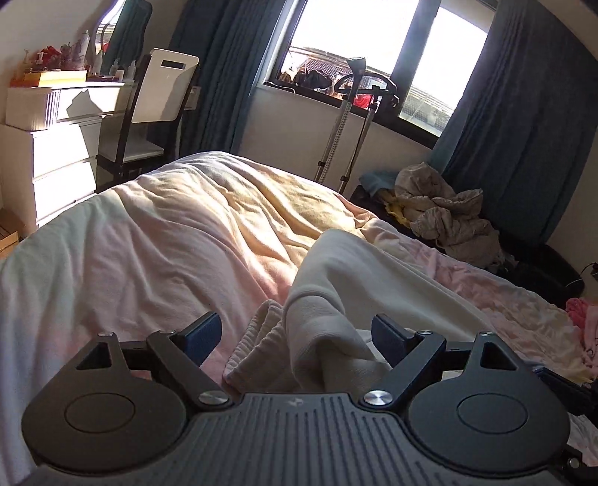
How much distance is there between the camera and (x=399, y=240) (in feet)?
1.84

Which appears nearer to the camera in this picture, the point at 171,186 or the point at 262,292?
the point at 262,292

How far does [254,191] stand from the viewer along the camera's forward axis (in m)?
0.48

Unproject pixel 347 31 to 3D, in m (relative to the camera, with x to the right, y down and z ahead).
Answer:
(0.356, -1.504, 1.469)

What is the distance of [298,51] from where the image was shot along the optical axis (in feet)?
5.28

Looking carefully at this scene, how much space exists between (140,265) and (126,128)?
104.8 cm

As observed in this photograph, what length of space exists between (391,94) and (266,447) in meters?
1.38

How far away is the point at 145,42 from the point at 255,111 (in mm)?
899

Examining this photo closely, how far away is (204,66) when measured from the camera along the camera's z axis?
146.0cm

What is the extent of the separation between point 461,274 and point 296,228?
42.1 centimetres

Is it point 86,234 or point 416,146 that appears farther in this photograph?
point 416,146

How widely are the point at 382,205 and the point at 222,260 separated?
127.4cm

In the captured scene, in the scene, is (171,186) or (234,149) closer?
(171,186)

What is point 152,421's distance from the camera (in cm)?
4.7

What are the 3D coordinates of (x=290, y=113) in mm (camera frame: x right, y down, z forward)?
(-35, -857, 1612)

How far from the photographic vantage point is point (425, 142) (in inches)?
63.09

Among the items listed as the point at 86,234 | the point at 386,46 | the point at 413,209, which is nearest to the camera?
the point at 86,234

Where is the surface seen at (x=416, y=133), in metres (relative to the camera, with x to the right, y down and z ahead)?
(0.789, -0.767, 1.603)

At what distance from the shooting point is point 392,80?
4.975ft

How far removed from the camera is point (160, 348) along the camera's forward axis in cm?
8.2

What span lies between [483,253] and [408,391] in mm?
1442

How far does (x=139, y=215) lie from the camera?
328mm

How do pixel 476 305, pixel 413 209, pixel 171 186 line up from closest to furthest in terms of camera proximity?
pixel 171 186, pixel 476 305, pixel 413 209
